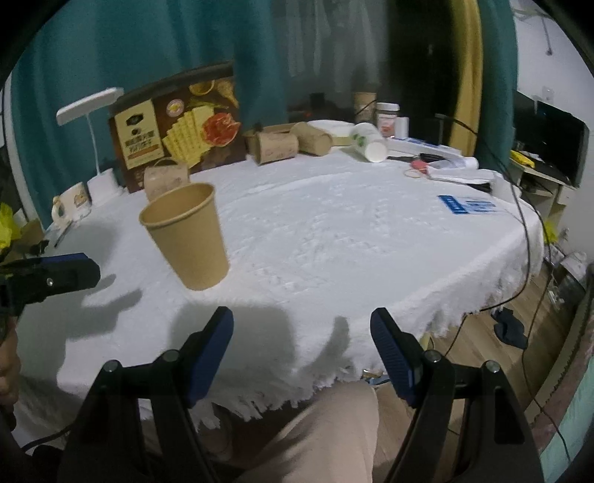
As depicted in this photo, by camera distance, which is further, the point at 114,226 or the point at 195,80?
the point at 195,80

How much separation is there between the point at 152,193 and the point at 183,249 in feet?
0.91

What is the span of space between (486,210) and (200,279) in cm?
39.1

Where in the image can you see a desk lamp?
[89, 106]

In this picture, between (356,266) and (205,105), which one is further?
(205,105)

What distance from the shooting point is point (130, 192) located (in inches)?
18.16

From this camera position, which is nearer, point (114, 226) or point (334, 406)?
point (334, 406)

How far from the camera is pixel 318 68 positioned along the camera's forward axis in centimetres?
79.6

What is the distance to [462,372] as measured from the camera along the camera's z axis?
6.2 centimetres

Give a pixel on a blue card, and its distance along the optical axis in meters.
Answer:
[466,204], 0.273 meters

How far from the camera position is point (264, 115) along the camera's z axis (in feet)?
1.82

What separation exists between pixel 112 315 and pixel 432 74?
1276mm

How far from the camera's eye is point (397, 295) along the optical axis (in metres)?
0.17

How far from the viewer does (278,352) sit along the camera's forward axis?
0.478ft

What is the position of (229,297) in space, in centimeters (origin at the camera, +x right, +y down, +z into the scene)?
(-6.1, 4.2, 18.7)

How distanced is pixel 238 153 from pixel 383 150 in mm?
332

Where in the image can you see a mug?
[72, 206]

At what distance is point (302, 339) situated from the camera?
0.15 m

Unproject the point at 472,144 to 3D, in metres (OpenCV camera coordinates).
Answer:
(0.739, -0.448, 0.696)

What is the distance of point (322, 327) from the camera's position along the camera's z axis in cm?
15.9
